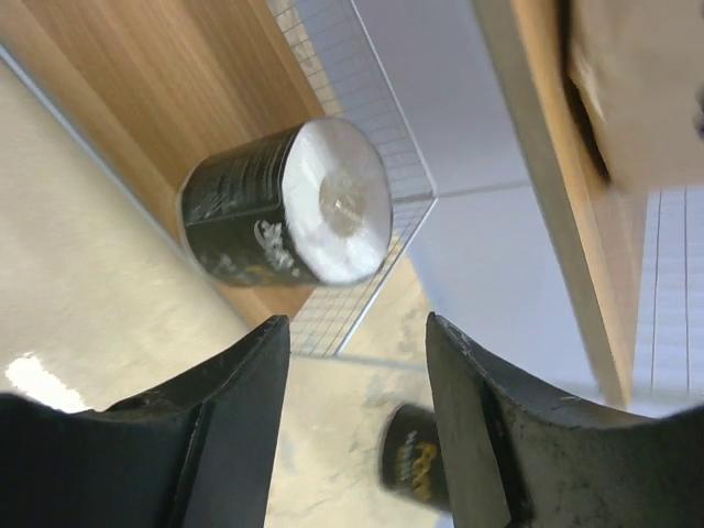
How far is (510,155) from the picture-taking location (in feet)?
1.237

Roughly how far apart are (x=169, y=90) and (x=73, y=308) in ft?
0.491

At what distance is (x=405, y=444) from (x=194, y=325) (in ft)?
0.843

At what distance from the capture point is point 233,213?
24.1 cm

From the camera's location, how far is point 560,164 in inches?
4.93

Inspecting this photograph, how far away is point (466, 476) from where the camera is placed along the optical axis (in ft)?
0.314

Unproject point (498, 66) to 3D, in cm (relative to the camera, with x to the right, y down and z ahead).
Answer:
(3.7, -5.4, 11.4)

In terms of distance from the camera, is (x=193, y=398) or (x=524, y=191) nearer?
(x=193, y=398)

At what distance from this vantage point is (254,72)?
1.100ft

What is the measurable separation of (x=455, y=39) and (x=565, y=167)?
0.848ft

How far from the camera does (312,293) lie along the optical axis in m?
0.378

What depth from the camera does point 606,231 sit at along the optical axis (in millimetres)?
169

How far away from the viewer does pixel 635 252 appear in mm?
222

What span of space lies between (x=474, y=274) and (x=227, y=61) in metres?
0.337

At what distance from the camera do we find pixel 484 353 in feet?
0.345

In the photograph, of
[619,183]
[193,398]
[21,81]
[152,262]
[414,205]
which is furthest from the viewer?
[414,205]

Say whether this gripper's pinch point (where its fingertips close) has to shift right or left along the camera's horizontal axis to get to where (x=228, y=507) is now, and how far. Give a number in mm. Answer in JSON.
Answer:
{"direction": "left", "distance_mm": 24}

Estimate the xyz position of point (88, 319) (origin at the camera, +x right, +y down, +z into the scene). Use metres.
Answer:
(-0.160, 0.029, 0.251)

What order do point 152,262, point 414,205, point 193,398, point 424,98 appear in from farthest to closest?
point 414,205 > point 424,98 > point 152,262 > point 193,398

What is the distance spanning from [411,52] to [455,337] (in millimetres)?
316

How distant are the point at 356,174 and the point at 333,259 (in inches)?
2.26

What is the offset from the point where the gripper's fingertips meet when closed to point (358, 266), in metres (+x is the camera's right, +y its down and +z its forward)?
(0.000, -0.020, 0.112)

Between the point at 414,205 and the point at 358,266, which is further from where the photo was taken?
the point at 414,205

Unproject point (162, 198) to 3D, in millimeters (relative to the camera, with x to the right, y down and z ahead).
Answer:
(-127, -46, 276)

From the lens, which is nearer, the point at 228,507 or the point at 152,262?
the point at 228,507

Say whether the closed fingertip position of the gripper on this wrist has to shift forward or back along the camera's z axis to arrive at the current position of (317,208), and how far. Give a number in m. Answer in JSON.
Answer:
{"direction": "forward", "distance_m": 0.086}

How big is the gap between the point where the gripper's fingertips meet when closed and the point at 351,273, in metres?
0.108
